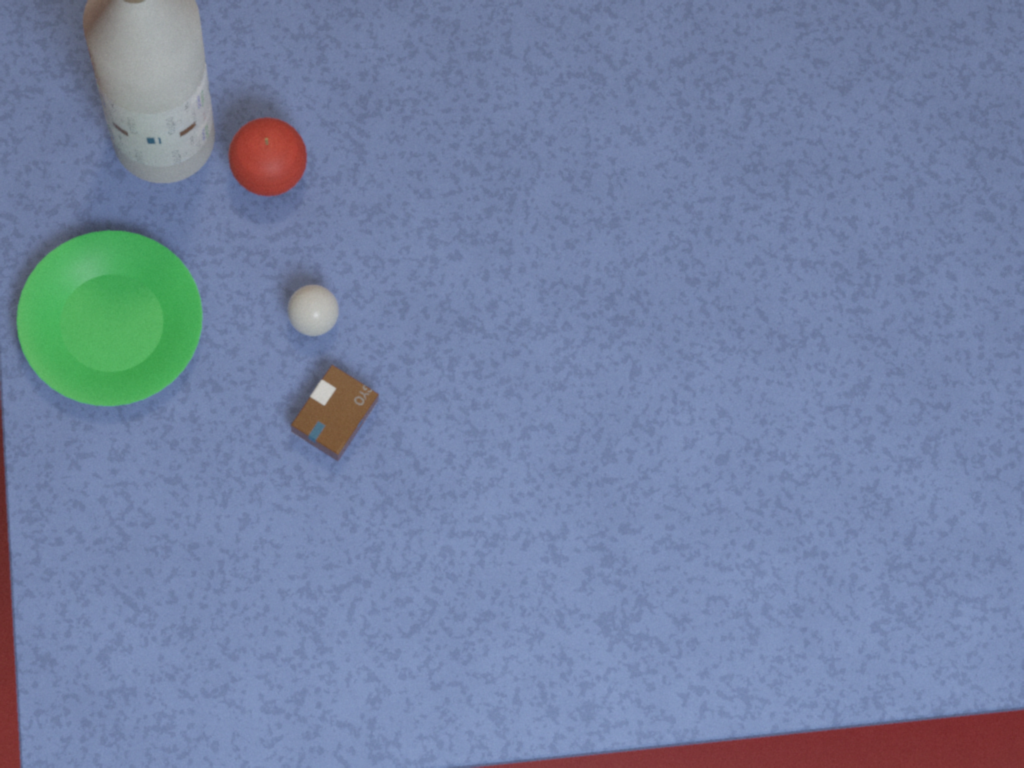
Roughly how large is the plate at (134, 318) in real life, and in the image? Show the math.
Actual span ≈ 15.1 cm
Endpoints: (17, 318), (201, 318)
Span in the image = 201 − 17 = 184 px
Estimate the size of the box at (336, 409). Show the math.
Actual span ≈ 6.5 cm
Endpoints: (313, 445), (356, 380)
Span in the image = √((356 − 313)² + (445 − 380)²) = 78 px
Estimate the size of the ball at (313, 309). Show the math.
Actual span ≈ 4.2 cm
Endpoints: (313, 285), (313, 335)
Span in the image = 335 − 285 = 50 px
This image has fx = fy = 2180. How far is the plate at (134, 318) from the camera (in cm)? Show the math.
Depth = focal length × actual span / span in the image = 2180 × 15.1 / 184 = 178.9 cm
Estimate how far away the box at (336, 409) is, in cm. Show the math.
Depth = focal length × actual span / span in the image = 2180 × 6.5 / 78 = 181.7 cm
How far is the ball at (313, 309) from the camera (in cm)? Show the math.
Depth = focal length × actual span / span in the image = 2180 × 4.2 / 50 = 183.1 cm
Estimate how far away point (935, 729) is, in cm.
266.4
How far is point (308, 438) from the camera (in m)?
1.799
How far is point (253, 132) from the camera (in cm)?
182.3
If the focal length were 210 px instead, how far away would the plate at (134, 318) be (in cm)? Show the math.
Depth = focal length × actual span / span in the image = 210 × 15.1 / 184 = 17.2 cm
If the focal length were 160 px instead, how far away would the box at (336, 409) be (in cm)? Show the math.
Depth = focal length × actual span / span in the image = 160 × 6.5 / 78 = 13.3 cm
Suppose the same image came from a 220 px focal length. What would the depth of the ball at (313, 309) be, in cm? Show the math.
Depth = focal length × actual span / span in the image = 220 × 4.2 / 50 = 18.5 cm
